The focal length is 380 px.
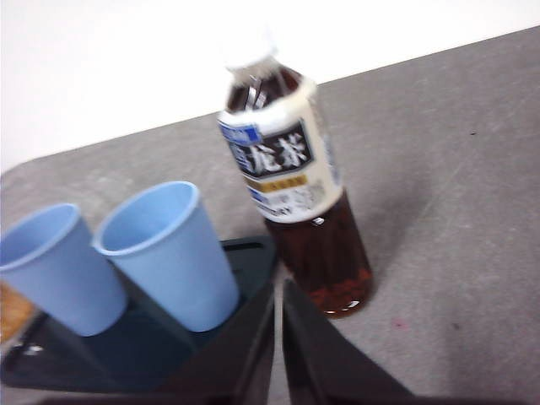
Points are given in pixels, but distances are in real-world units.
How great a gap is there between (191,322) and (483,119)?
386mm

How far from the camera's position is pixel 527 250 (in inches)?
11.20

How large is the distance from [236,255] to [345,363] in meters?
0.32

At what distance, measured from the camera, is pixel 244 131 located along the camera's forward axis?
0.19 m

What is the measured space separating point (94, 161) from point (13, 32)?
0.30m

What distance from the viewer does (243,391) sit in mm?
72

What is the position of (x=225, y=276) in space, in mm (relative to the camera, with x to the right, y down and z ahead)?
(-42, 62, 314)

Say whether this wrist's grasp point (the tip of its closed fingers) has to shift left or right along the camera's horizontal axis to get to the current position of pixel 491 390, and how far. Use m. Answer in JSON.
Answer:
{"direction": "right", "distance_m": 0.122}

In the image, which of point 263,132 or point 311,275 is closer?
point 263,132

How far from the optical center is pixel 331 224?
0.22 meters

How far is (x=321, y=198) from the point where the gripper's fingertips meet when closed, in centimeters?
9.5

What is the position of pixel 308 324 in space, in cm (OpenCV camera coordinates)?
(0.7, 2.9, 9.0)

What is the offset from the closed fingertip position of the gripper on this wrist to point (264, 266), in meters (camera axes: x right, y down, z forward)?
(-0.013, 0.031, 0.233)

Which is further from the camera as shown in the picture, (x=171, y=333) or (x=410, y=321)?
(x=171, y=333)

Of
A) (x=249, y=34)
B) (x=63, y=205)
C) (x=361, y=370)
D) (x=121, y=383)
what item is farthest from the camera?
(x=63, y=205)

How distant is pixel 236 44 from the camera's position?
0.18m

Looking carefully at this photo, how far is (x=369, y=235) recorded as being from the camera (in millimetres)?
350

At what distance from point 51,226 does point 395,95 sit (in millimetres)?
476

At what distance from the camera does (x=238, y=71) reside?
186 millimetres

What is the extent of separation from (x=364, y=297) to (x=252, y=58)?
0.590 ft

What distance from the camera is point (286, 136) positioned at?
0.613ft

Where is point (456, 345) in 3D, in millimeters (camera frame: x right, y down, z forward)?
(116, 93, 246)

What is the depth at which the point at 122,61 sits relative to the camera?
75.1 cm

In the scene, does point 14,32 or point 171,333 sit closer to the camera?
point 171,333

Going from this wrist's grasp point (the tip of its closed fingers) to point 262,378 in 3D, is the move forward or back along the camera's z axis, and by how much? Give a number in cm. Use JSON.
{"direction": "back", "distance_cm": 2.9}

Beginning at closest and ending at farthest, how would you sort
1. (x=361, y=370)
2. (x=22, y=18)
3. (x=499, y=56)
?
(x=361, y=370), (x=499, y=56), (x=22, y=18)

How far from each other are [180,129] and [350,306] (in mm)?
597
